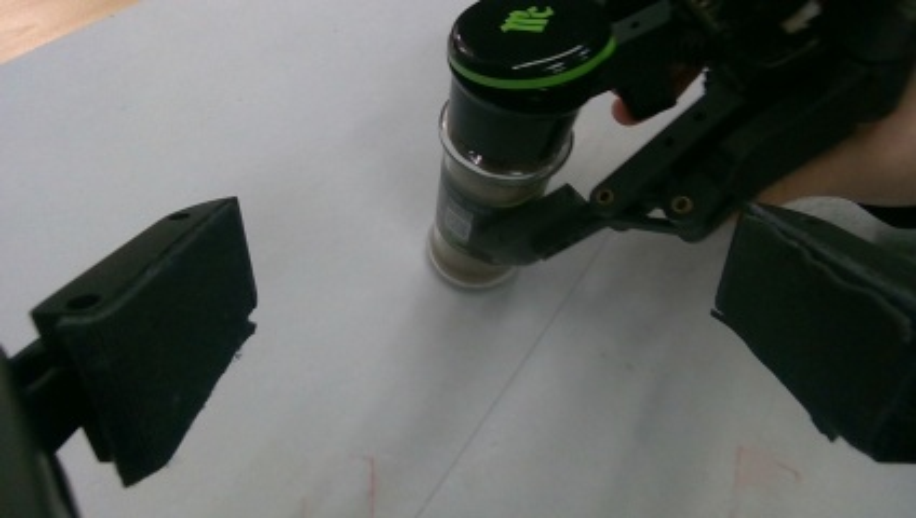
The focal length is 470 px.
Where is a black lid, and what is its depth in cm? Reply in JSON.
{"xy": [526, 44], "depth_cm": 11.3}
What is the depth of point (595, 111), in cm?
26.7
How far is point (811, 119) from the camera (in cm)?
11.7
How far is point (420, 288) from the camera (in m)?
0.200
